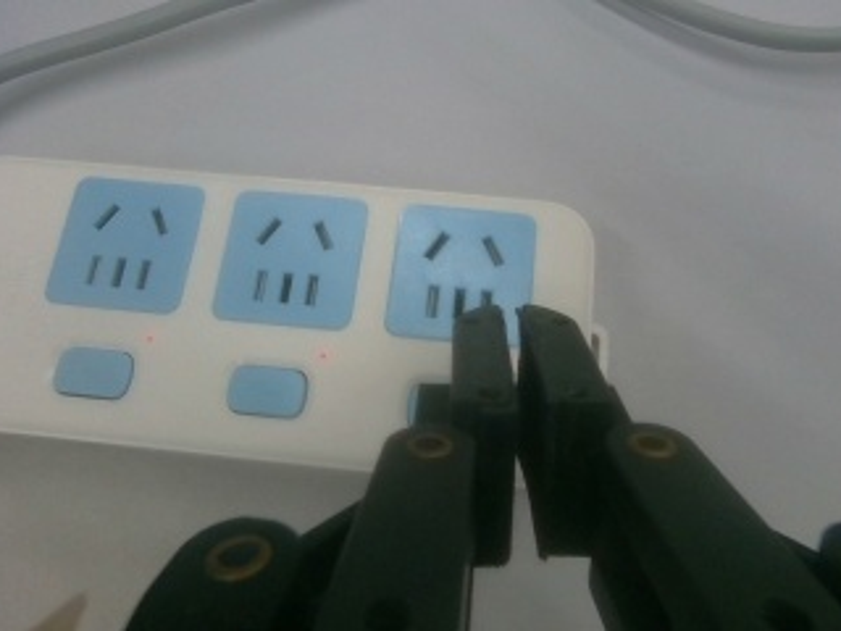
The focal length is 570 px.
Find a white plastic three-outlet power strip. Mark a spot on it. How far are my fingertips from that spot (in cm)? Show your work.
Where the fingertips would meet: at (504, 348), depth ~ 11.2 cm
White plastic three-outlet power strip: at (258, 308), depth ~ 13.7 cm
Ahead = object depth - fingertip depth = 13.7 - 11.2 = 2.5 cm
Right of the fingertips ~ -5.7 cm
Down from the fingertips ~ -0.8 cm
Distance = sqrt(ahead**2 + right**2 + down**2) = sqrt(2.5**2 + (-5.7)**2 + (-0.8)**2) = 6.3 cm
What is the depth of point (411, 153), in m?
0.18
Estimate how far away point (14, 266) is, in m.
0.14
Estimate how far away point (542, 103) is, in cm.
18.7
